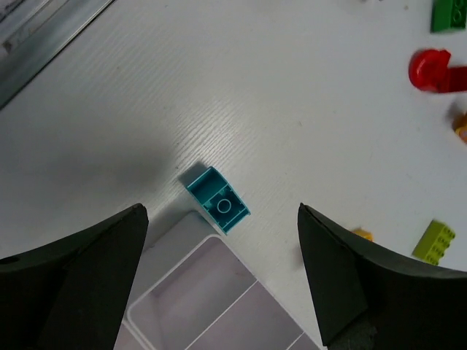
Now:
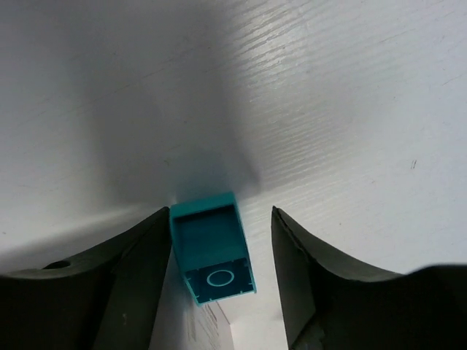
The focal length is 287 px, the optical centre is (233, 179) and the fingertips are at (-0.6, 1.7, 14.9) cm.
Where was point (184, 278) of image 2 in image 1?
[205, 209]
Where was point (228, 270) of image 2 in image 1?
[226, 199]
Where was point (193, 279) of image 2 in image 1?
[210, 210]
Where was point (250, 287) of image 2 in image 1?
[246, 211]
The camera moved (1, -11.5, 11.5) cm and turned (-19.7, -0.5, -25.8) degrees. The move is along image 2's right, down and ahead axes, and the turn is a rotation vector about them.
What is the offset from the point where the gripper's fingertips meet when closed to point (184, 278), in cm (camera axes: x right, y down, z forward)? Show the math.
In image 1: (205, 209)
Lens distortion: small
With the camera's turn undone = (205, 209) rotated by (19.7, 0.5, 25.8) degrees = (219, 97)
Disparity in y = 97 - 278 = -181 px
Pixels from centre = 97 - 179 = -82 px
Depth = (focal length * move down - pixels from centre * move ahead) / disparity = (287 * (-11.5) - (-82) * 11.5) / (-181) = (-3300.5 - (-943)) / (-181) = -2357.5 / (-181) = 13.0 cm
Right of the camera = (x - centre x) * depth / focal length = (184 - 233) * 13.0 / 287 = -2.2 cm
Down from the camera = (y - centre y) * depth / focal length = (278 - 179) * 13.0 / 287 = 4.5 cm
From the fingertips = (right, down, depth) - fingertips = (-2.2, 4.5, 13.0) - (-0.6, 1.7, 14.9) = (-1.6, 2.8, -1.9) cm
If I closed now, would that point be between the fingertips? maybe
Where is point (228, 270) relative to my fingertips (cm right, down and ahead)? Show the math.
In image 1: (226, 199)
Lens distortion: small
With the camera's turn undone = (226, 199) rotated by (19.7, 0.5, 25.8) degrees = (243, 97)
Disparity in y = 97 - 270 = -173 px
Pixels from centre = 97 - 179 = -82 px
Depth = (focal length * move down - pixels from centre * move ahead) / disparity = (287 * (-11.5) - (-82) * 11.5) / (-173) = (-3300.5 - (-943)) / (-173) = -2357.5 / (-173) = 13.6 cm
Right of the camera = (x - centre x) * depth / focal length = (228 - 233) * 13.6 / 287 = -0.2 cm
Down from the camera = (y - centre y) * depth / focal length = (270 - 179) * 13.6 / 287 = 4.3 cm
From the fingertips = (right, down, depth) - fingertips = (-0.2, 4.3, 13.6) - (-0.6, 1.7, 14.9) = (0.4, 2.6, -1.3) cm
If I closed now, would that point be between the fingertips? maybe
